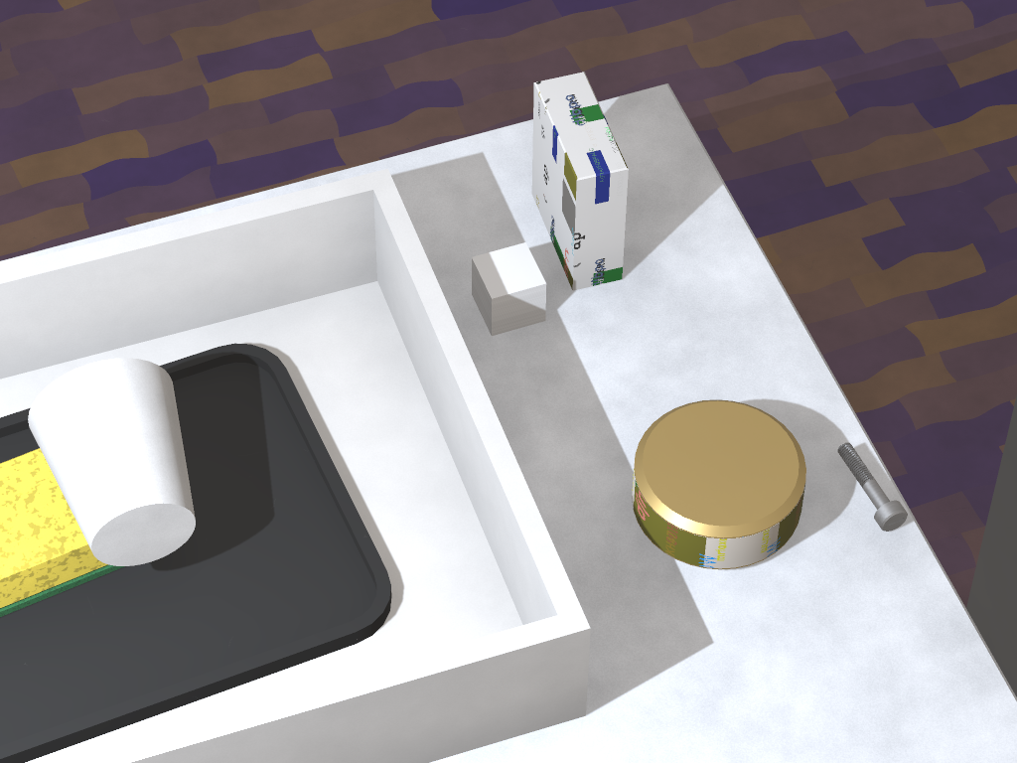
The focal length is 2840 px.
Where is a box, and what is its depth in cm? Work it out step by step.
Location: (579, 180)
Endpoints: (580, 73), (580, 288)
Size in pixels = 288 - 73 = 215 px
True size ≈ 11.4 cm
Distance from the camera = focal length × true size / size in pixels = 2840 × 11.4 / 215 = 150.6 cm
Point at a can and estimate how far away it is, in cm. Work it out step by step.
Location: (718, 484)
Endpoints: (633, 478), (804, 491)
Size in pixels = √((804 - 633)² + (491 - 478)²) = 171 px
True size ≈ 8.4 cm
Distance from the camera = focal length × true size / size in pixels = 2840 × 8.4 / 171 = 139.5 cm
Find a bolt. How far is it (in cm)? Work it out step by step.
Location: (885, 508)
Endpoints: (843, 444), (898, 527)
Size in pixels = √((898 - 843)² + (527 - 444)²) = 100 px
True size ≈ 5.3 cm
Distance from the camera = focal length × true size / size in pixels = 2840 × 5.3 / 100 = 150.5 cm
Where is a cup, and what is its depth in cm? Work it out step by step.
Location: (118, 457)
Endpoints: (82, 367), (174, 550)
Size in pixels = √((174 - 82)² + (550 - 367)²) = 205 px
True size ≈ 9.7 cm
Distance from the camera = focal length × true size / size in pixels = 2840 × 9.7 / 205 = 134.4 cm
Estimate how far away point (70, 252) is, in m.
1.427
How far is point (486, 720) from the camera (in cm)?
131.9
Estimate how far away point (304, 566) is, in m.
1.392
